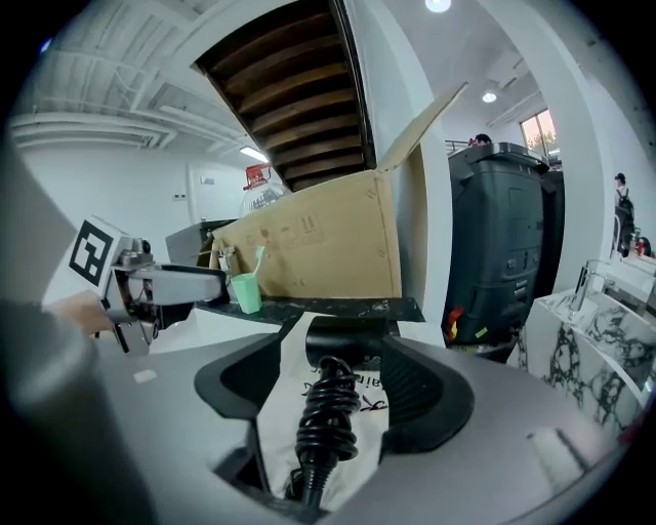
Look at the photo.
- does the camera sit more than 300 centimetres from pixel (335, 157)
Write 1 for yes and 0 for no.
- 0
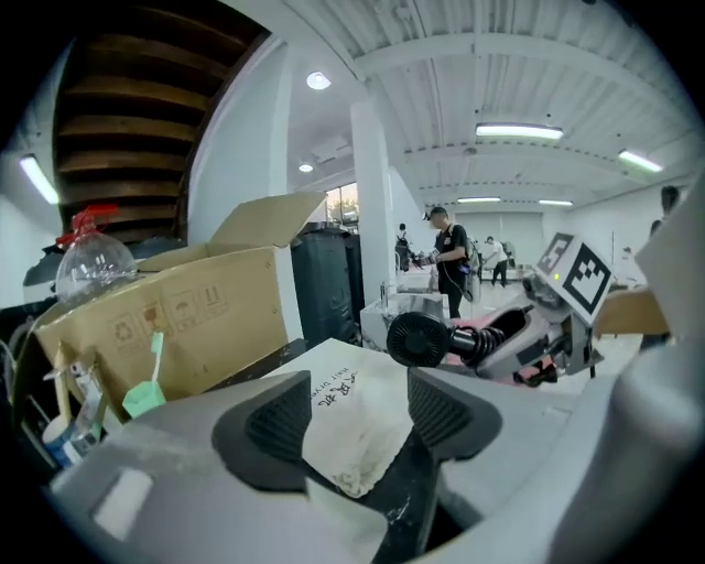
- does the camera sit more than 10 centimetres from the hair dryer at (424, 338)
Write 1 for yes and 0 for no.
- 1
